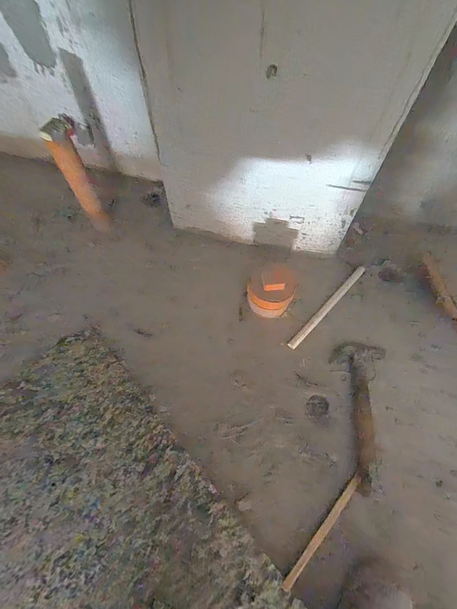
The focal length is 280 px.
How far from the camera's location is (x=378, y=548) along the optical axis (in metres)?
0.510

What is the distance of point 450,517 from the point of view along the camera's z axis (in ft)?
1.809

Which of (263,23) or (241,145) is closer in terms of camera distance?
(263,23)

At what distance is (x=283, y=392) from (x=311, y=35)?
66.0cm

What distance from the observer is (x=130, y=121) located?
0.852m

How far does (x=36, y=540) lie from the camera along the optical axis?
0.518 m

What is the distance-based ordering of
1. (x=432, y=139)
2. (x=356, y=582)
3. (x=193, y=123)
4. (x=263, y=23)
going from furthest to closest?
(x=432, y=139), (x=193, y=123), (x=356, y=582), (x=263, y=23)

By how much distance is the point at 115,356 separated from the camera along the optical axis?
693 mm

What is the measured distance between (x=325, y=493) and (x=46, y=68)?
1.235m

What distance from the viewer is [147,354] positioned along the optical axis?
2.294 feet

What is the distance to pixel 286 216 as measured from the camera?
74.3 cm

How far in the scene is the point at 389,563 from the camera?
1.633 ft

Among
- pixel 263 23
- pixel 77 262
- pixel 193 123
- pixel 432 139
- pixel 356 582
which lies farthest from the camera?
pixel 77 262

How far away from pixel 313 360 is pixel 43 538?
644 millimetres

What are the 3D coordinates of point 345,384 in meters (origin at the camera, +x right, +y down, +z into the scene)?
(0.270, 0.185, 0.651)

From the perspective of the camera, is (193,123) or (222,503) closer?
(222,503)

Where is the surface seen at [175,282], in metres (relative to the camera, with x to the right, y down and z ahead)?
(-0.150, -0.063, 0.792)

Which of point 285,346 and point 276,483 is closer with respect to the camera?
point 276,483

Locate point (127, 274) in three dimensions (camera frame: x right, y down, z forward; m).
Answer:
(-0.286, -0.087, 0.799)

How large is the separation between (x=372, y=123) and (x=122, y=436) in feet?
2.605

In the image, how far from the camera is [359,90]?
0.486 metres

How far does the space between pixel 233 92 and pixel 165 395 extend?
2.125 feet

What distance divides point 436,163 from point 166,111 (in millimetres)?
688
